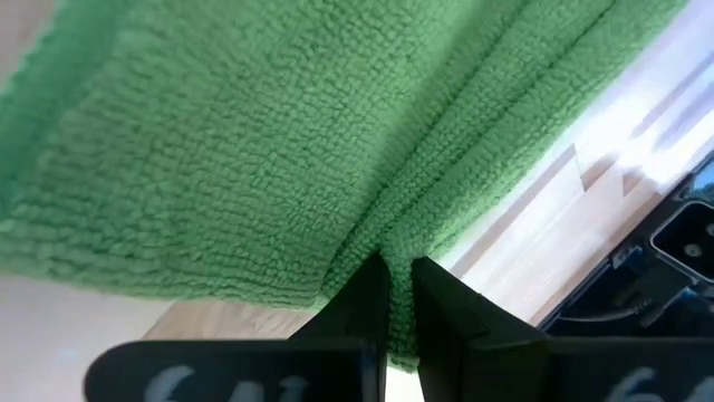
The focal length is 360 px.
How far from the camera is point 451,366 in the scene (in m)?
0.064

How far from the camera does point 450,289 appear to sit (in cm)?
7.7

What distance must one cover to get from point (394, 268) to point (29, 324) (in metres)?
0.084

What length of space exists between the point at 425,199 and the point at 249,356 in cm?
8.1

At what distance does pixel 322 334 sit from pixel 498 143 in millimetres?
79

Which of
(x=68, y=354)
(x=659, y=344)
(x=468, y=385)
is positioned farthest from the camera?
(x=68, y=354)

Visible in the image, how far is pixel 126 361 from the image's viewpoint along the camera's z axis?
3.5 cm

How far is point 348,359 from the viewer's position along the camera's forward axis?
0.035 meters

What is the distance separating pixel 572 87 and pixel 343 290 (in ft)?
0.305

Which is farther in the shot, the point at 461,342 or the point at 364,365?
the point at 461,342

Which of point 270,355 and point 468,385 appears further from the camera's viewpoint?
point 468,385

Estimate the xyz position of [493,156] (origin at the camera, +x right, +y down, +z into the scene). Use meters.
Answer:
(0.040, -0.014, 0.108)

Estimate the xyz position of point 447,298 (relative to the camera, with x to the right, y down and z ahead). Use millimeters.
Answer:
(18, 19, 73)

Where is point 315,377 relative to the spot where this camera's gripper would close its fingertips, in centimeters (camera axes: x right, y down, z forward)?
(-1.5, -0.2, -7.4)

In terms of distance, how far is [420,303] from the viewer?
8.2 cm

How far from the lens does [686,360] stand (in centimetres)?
3.4

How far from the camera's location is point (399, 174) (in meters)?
0.106

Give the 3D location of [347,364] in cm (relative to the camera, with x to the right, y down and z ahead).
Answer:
(-0.1, 1.5, 3.5)

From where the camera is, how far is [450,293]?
75mm

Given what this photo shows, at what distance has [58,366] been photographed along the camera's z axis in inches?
3.39

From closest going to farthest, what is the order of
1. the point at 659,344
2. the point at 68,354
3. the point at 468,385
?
the point at 659,344, the point at 468,385, the point at 68,354

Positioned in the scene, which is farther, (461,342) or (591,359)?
(461,342)

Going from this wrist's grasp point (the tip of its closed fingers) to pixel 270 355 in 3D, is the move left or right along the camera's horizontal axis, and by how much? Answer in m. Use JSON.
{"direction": "left", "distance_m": 0.019}

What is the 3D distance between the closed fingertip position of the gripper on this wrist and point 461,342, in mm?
51

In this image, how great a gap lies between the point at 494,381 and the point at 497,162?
7.4 cm
